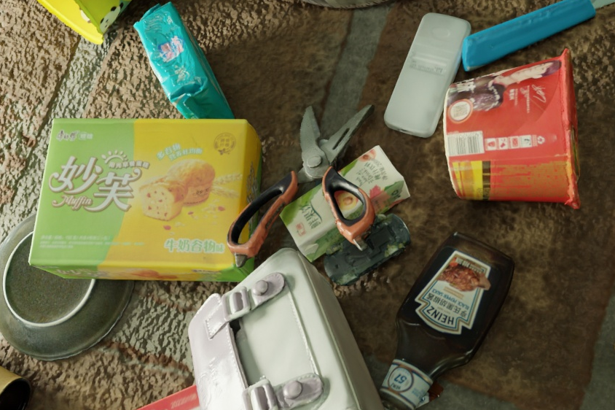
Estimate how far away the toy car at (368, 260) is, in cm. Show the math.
Endpoints: (330, 279), (405, 223)
Real span ≈ 9.2 cm
Span in pixels = sqrt((405 - 330)^2 + (279 - 223)^2) = 94 px
Focal length ≈ 670 px
Distance = focal length * real span / span in pixels = 670 * 9.2 / 94 = 65.6 cm
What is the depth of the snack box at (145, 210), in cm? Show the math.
Endpoints: (41, 192), (259, 192)
Real span ≈ 22.3 cm
Span in pixels = 259 - 41 = 218 px
Distance = focal length * real span / span in pixels = 670 * 22.3 / 218 = 68.5 cm
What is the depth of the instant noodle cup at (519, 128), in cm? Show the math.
Endpoints: (566, 48), (566, 205)
Real span ≈ 14.2 cm
Span in pixels = 205 - 48 = 157 px
Distance = focal length * real span / span in pixels = 670 * 14.2 / 157 = 60.6 cm
